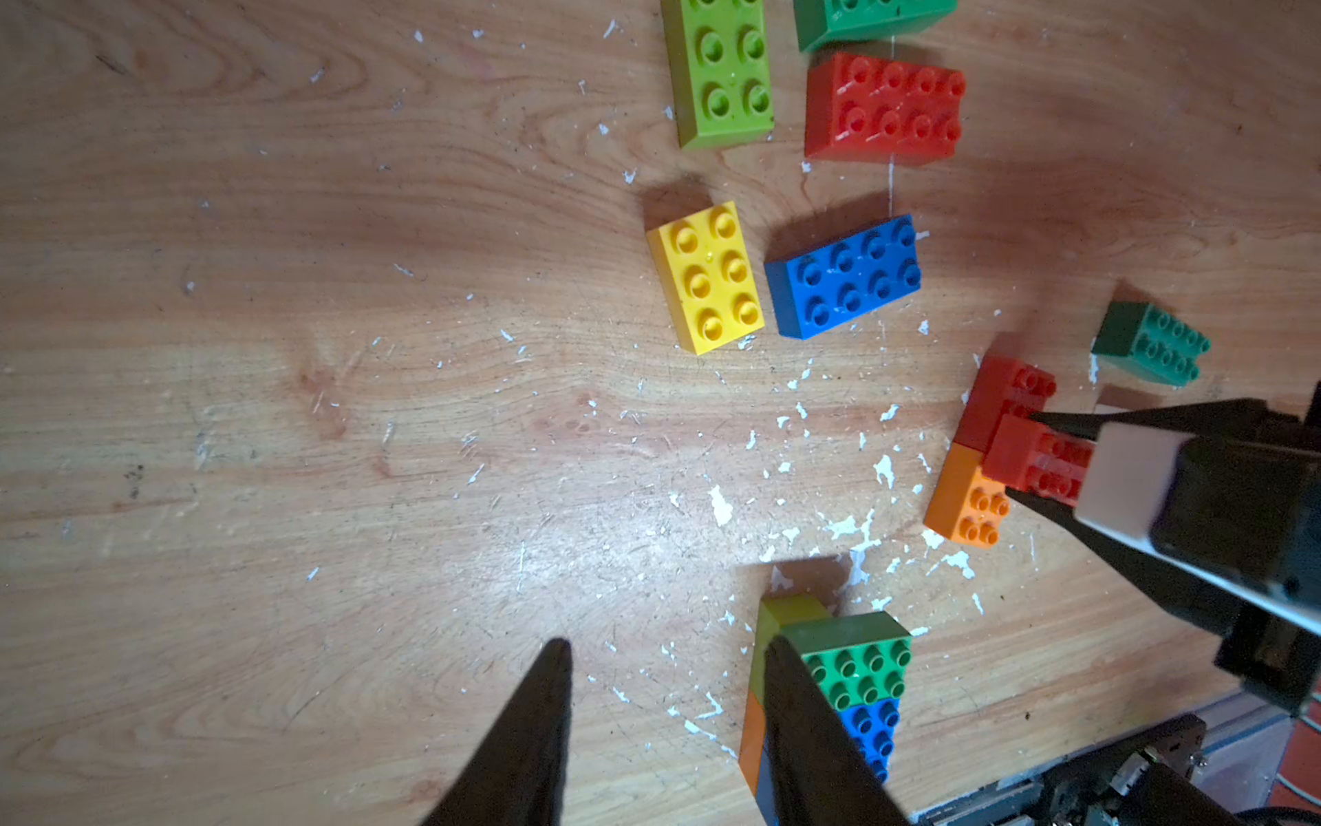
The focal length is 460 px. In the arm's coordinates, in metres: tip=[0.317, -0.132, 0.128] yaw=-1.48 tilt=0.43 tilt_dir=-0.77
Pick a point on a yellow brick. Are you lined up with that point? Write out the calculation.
Yellow brick: pixel (699, 250)
Going straight down, the gripper lands at: (581, 477)
Offset right in the image: about 0.044 m
Offset up in the image: about 0.086 m
Image right, in the arm's axes = (cos(yaw), sin(yaw)) = (cos(-1.48), sin(-1.48)) = (0.091, -0.996)
Image up, in the arm's axes = (-sin(yaw), cos(yaw)) = (0.996, 0.091)
Move = offset right * image right + offset up * image up = 0.044 * (0.091, -0.996) + 0.086 * (0.996, 0.091) = (0.090, -0.036) m
Target = tip + move = (0.317, -0.132) + (0.090, -0.036) = (0.407, -0.168) m
Distance to move = sqrt(0.090^2 + (-0.036)^2) = 0.097 m
Lined up (within 0.02 m)? 0.097 >= 0.02, so no
